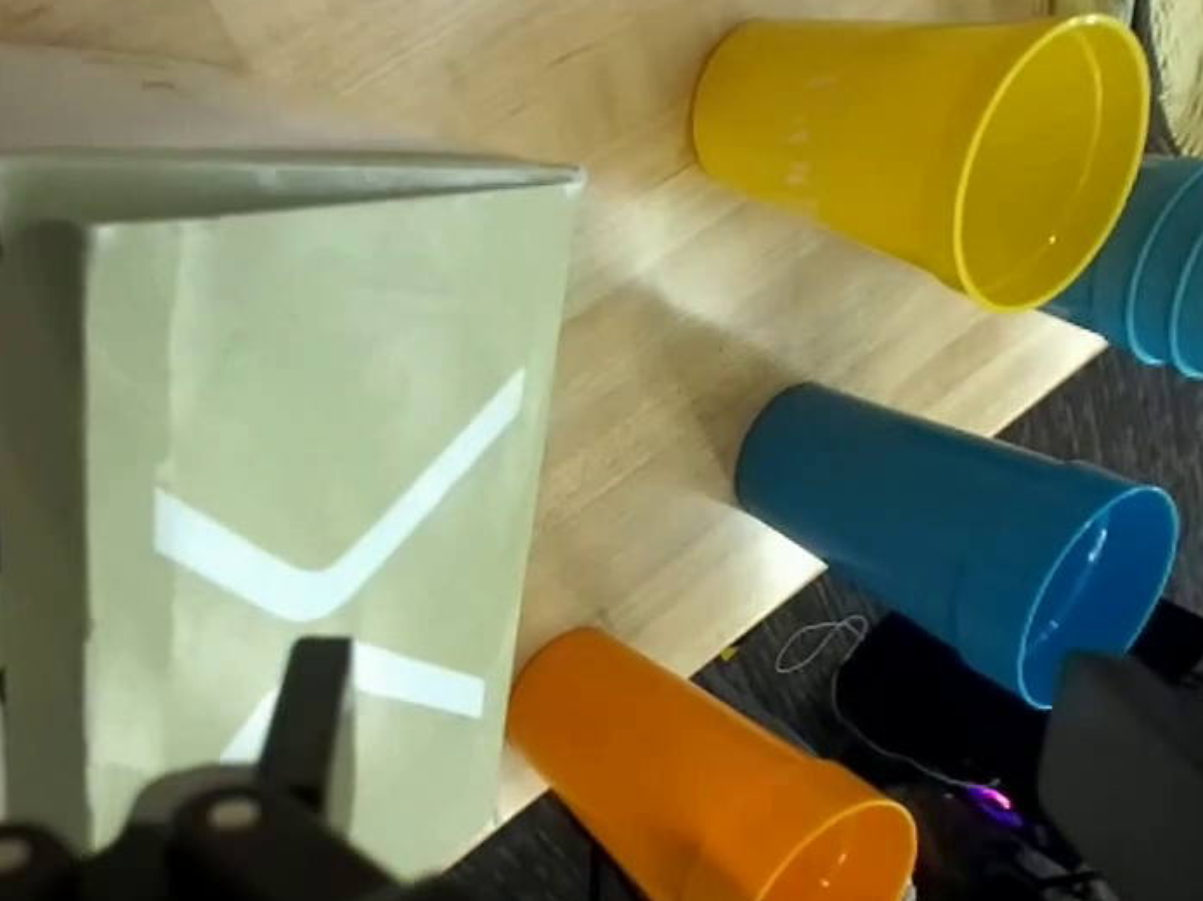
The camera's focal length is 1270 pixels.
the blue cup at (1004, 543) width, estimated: 74 millimetres.
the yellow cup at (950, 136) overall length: 138 millimetres.
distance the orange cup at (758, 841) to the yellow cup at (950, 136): 225 millimetres.
